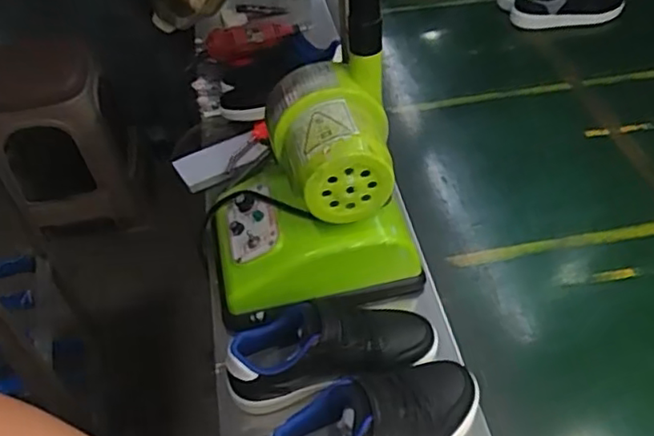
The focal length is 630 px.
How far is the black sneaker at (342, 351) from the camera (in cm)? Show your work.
Edge pixels: (227, 385), (427, 320)
True span across the line of sight ≈ 21.6 cm
Span in pixels = sqrt((427 - 227)^2 + (385 - 320)^2) = 210 px
Depth = focal length * true span / span in pixels = 630 * 21.6 / 210 = 64.8 cm
